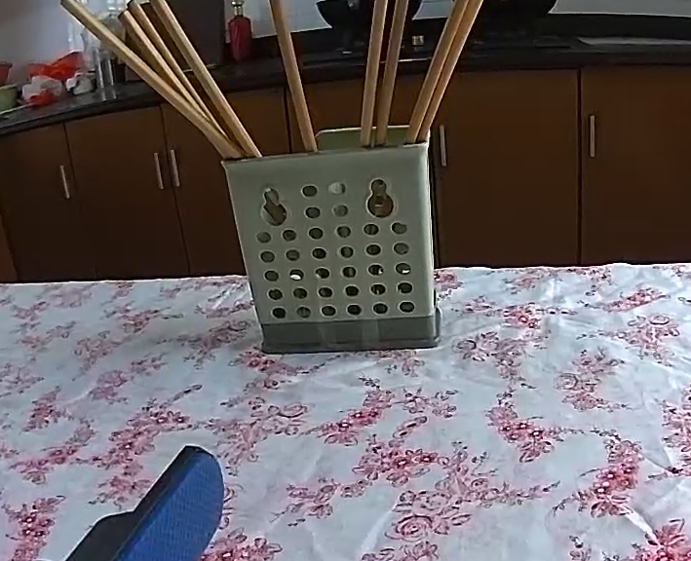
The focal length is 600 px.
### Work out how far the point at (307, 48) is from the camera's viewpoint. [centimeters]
Close to 196.5 centimeters.

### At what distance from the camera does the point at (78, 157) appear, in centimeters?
Its depth is about 172.5 centimeters.

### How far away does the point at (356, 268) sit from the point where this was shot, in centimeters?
Close to 39.6 centimeters.

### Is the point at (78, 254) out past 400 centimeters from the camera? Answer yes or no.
no

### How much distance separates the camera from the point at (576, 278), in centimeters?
The camera is 47.4 centimeters from the point at (576, 278).

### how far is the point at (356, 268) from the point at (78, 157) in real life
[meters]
That's roughly 1.622 meters.

